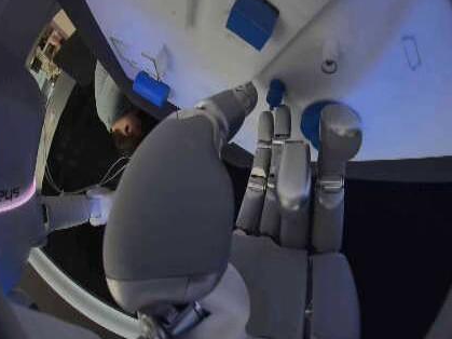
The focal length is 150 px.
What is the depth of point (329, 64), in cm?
6.6
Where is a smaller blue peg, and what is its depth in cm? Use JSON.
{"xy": [275, 90], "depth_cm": 11.8}
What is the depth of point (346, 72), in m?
0.08
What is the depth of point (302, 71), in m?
0.10
